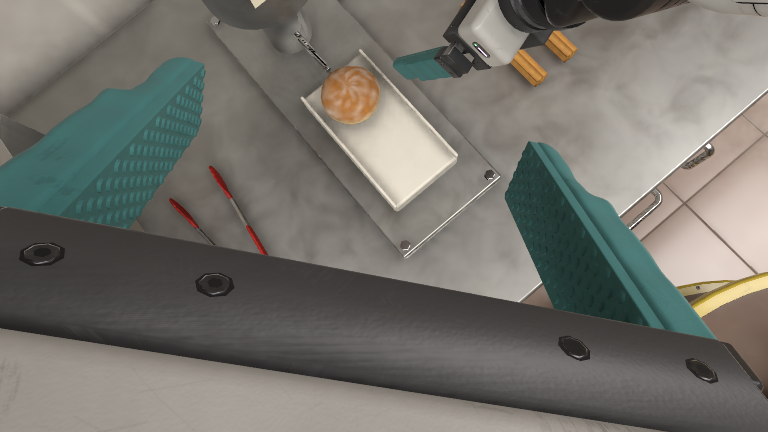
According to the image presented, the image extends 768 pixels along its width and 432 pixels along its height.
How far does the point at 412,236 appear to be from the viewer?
2.141 ft

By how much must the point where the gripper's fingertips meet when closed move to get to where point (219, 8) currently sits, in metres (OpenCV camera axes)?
(-0.167, -0.191, 0.375)

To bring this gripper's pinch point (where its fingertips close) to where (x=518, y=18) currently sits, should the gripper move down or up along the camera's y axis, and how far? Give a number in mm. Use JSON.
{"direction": "up", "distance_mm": 124}

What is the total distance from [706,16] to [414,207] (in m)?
0.45

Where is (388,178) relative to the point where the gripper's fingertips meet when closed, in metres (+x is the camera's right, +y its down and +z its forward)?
(0.012, -0.018, 0.462)

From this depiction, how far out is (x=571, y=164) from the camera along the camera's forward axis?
660 mm

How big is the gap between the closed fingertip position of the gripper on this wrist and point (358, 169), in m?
0.50

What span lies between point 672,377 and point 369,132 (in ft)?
1.97

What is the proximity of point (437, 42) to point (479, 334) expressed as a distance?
69.0cm

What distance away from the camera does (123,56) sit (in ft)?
2.51

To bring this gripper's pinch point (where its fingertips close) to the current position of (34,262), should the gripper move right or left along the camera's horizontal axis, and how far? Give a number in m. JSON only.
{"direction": "left", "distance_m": 0.035}

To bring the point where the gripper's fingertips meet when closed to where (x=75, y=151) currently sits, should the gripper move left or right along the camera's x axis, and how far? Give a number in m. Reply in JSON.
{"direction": "left", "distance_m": 0.055}

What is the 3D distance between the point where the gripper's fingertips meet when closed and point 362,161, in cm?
47.2

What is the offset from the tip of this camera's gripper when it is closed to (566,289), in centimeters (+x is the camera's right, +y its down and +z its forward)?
(5.5, 4.7, -4.3)

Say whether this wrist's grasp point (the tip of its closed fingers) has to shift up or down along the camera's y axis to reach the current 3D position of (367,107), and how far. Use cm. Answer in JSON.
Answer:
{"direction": "up", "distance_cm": 10.1}

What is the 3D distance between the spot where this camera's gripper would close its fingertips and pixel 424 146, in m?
0.47

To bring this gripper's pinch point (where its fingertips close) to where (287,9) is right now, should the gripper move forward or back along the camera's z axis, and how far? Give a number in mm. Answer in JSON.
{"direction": "forward", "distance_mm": 389}

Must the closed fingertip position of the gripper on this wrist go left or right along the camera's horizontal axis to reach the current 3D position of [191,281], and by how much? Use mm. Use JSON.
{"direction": "left", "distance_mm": 18}

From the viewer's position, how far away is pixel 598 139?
0.66m

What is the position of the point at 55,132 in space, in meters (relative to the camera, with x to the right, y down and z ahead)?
(-0.068, -0.017, 0.110)
